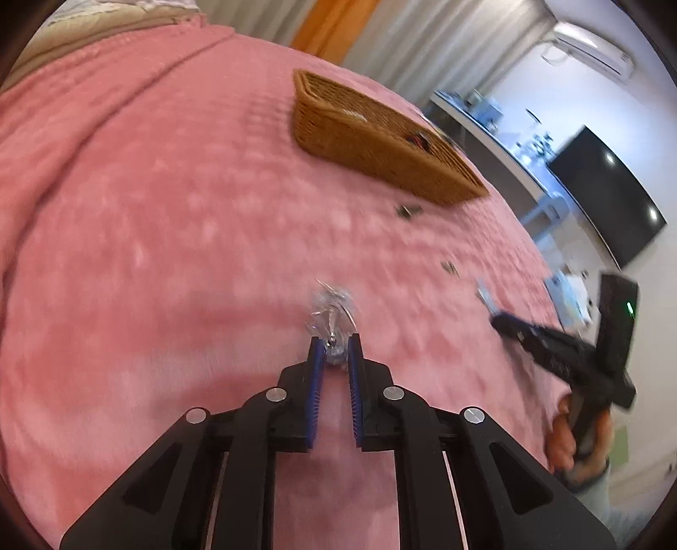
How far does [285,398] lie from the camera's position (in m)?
0.08

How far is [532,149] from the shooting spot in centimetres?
143.7

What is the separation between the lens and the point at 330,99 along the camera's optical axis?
0.31 metres

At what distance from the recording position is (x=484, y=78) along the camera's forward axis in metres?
1.60

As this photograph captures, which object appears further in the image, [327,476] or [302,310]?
[302,310]

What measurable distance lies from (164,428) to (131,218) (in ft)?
0.36

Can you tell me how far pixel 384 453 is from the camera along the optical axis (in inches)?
4.19

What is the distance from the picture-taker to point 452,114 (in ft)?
5.26

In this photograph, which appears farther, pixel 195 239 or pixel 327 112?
pixel 327 112

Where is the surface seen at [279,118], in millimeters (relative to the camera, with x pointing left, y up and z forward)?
(71, 195, 266)

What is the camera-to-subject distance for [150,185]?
127 mm

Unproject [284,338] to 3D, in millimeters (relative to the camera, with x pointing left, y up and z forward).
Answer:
(26, -28, 122)

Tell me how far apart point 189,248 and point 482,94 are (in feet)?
9.25

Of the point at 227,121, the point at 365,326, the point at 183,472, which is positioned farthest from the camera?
the point at 227,121

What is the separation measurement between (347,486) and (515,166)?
1734 mm

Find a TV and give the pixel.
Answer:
(605, 198)

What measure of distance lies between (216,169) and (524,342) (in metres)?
0.30

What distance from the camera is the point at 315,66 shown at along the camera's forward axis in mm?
687
